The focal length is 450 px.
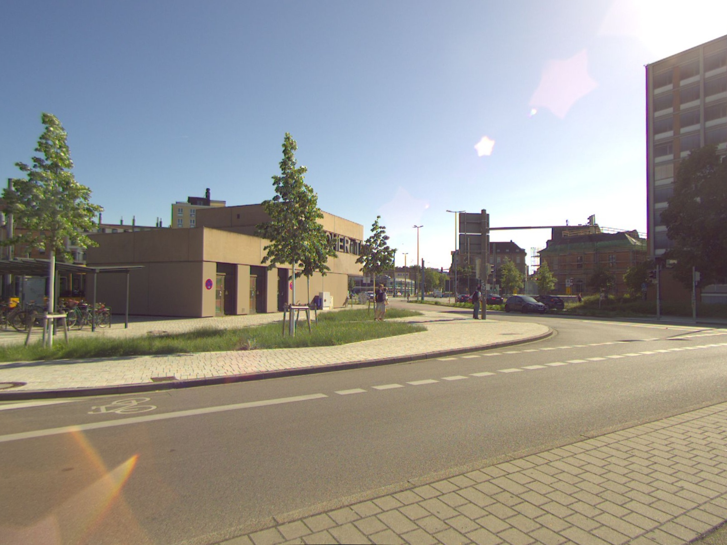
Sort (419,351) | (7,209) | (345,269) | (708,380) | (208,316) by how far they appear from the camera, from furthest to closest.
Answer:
(345,269), (208,316), (7,209), (419,351), (708,380)

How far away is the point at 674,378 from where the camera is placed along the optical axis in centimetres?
732

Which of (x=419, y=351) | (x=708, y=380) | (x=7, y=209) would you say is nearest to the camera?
(x=708, y=380)

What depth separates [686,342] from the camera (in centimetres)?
1261

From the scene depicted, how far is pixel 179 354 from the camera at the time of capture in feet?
32.3

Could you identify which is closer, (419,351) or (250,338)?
(419,351)

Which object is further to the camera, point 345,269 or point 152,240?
point 345,269

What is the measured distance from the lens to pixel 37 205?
10.5 metres

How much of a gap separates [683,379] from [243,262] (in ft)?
73.9

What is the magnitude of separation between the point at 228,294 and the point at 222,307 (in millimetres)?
862

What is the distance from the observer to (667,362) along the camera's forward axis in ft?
29.9

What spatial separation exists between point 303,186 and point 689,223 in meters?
45.8

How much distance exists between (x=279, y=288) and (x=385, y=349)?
70.1ft

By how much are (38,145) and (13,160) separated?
72 cm

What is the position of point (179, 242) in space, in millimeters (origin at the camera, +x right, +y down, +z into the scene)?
(-9805, -1523, 23378)

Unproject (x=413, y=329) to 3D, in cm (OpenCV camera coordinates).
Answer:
(178, 199, 1622)

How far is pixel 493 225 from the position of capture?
26.9m

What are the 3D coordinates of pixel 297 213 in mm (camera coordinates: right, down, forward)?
(-2056, -1770, 13799)

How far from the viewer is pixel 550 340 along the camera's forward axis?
13.1 meters

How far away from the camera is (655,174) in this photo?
2949 inches

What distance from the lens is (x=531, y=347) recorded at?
11.6 meters

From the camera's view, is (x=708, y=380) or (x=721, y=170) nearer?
(x=708, y=380)

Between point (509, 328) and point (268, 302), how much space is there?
54.1ft
